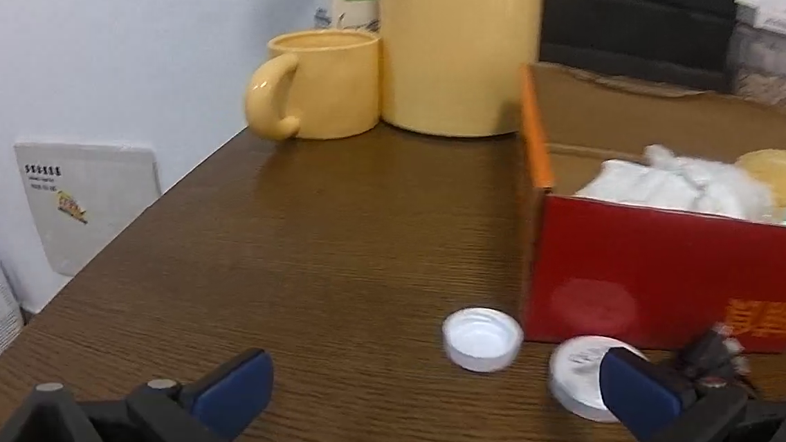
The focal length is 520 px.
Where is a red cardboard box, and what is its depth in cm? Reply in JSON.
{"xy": [641, 276], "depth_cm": 18.8}
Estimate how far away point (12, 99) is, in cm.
77.3
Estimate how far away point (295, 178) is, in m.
0.35
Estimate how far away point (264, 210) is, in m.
0.31
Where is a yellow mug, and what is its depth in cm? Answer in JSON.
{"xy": [319, 79], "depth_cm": 38.3}
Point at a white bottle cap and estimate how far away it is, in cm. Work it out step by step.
Pixel: (480, 338)
Edge pixels: (443, 340), (522, 340)
Apparent size = 522 − 443 = 79 px
True size ≈ 3.1 cm
Depth = focal length × true size / apparent size = 520 × 3.1 / 79 = 20.4 cm
